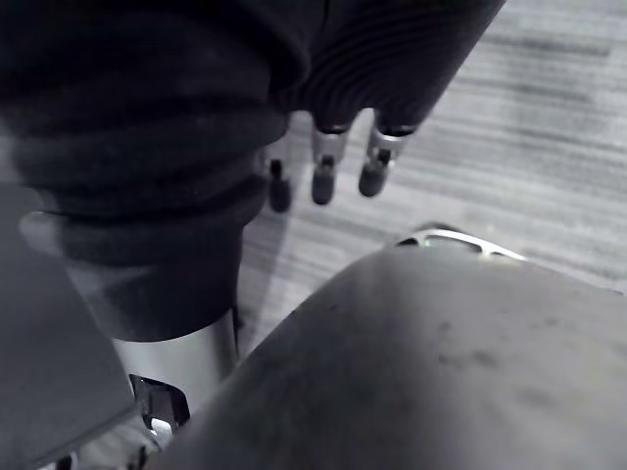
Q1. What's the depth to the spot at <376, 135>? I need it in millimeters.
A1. From where the picture was taken, the spot at <376, 135> is about 93 mm away.

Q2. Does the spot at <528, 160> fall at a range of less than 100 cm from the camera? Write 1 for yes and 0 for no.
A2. 1

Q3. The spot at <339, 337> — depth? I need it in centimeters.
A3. The spot at <339, 337> has a depth from the camera of 8.1 cm.

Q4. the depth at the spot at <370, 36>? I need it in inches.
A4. The camera is separated from the spot at <370, 36> by 2.1 in.

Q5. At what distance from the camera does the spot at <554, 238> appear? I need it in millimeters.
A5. The spot at <554, 238> lies at roughly 475 mm from the camera.

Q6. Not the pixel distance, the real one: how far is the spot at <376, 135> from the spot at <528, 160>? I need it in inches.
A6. From the spot at <376, 135> to the spot at <528, 160> it is 21.1 in.

